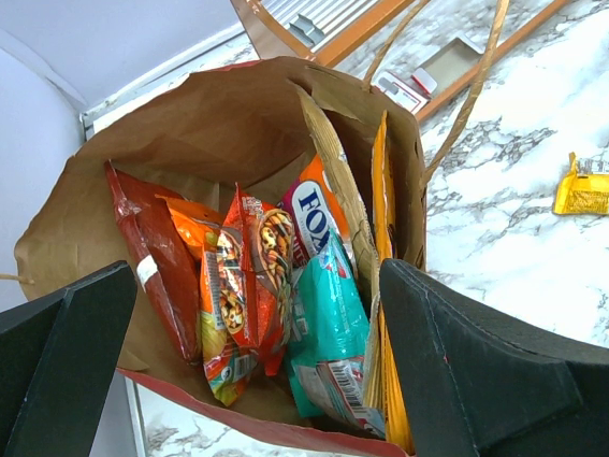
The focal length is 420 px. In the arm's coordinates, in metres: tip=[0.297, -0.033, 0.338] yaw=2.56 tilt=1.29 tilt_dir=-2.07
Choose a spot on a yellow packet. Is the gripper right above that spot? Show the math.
Yellow packet: pixel (586, 191)
Going straight down, the gripper lands at: (325, 322)
Offset right in the image ≈ 0.231 m
Offset up in the image ≈ 0.134 m
Image right, in the arm's axes = (cos(yaw), sin(yaw)) = (cos(2.56), sin(2.56)) = (-0.836, 0.549)
Image up, in the arm's axes = (-sin(yaw), cos(yaw)) = (-0.549, -0.836)
Move = offset right * image right + offset up * image up = 0.231 * (-0.836, 0.549) + 0.134 * (-0.549, -0.836) = (-0.267, 0.015) m
Goal = tip + move = (0.297, -0.033) + (-0.267, 0.015) = (0.030, -0.018) m
Distance to move = sqrt((-0.267)^2 + 0.015^2) = 0.267 m
Lined up (within 0.02 m)? 0.267 >= 0.02, so no
